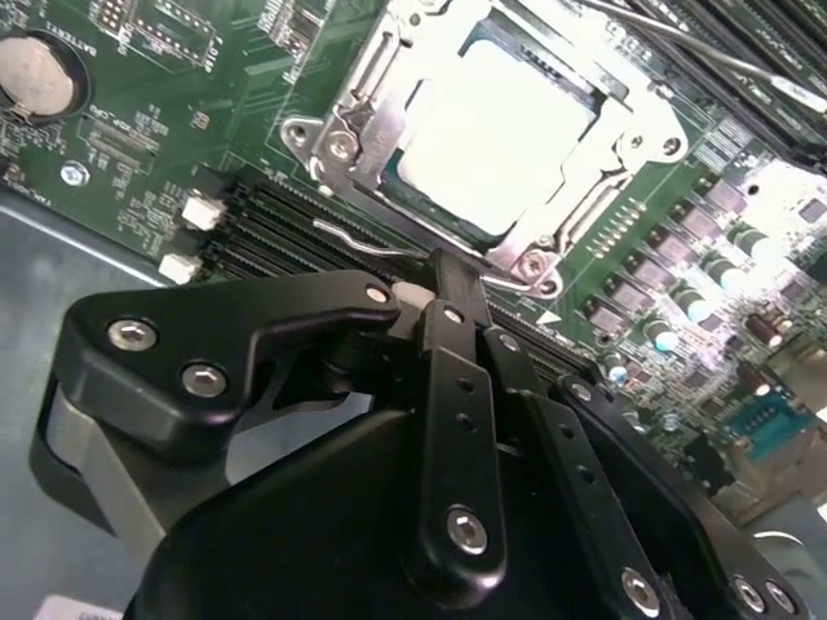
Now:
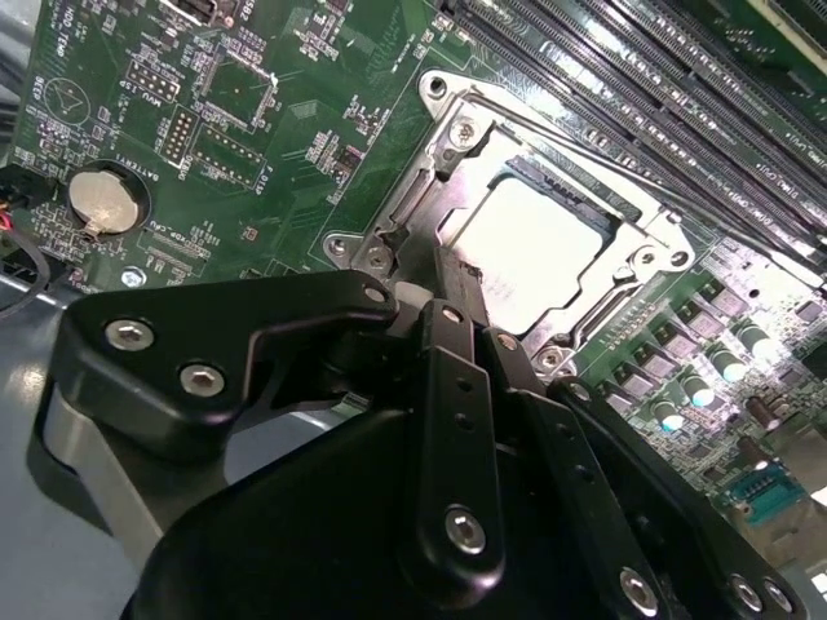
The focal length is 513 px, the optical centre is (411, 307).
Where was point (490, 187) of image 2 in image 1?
[461, 54]
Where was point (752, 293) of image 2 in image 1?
[751, 190]
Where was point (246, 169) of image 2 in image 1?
[193, 41]
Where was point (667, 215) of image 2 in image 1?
[657, 91]
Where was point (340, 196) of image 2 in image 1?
[298, 74]
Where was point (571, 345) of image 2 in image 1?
[556, 249]
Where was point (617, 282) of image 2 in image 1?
[604, 174]
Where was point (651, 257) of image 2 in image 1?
[641, 140]
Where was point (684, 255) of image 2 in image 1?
[676, 142]
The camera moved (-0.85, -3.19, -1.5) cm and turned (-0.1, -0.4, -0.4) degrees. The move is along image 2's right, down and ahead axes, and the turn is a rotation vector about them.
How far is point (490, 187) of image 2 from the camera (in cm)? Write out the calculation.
Same point in image 1: (461, 54)
Lens distortion: small
With the camera's turn undone = (461, 54) rotated by (0.1, 0.4, 0.4) degrees = (466, 53)
Parallax in y = 53 - 187 = -134 px
Pixels from centre = 53 - 307 = -254 px
Depth = (focal length * move down - pixels from centre * move ahead) / parallax = (513 * (-3.19) - (-254) * (-1.5)) / (-134) = (-1636.47 - 381) / (-134) = -2017.47 / (-134) = 15.1 cm
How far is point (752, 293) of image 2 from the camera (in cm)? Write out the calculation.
Same point in image 1: (751, 190)
Lens distortion: small
With the camera's turn undone = (751, 190) rotated by (0.1, 0.4, 0.4) degrees = (757, 191)
Parallax in y = 191 - 293 = -102 px
Pixels from centre = 191 - 307 = -116 px
Depth = (focal length * move down - pixels from centre * move ahead) / parallax = (513 * (-3.19) - (-116) * (-1.5)) / (-102) = (-1636.47 - 174) / (-102) = -1810.47 / (-102) = 17.7 cm
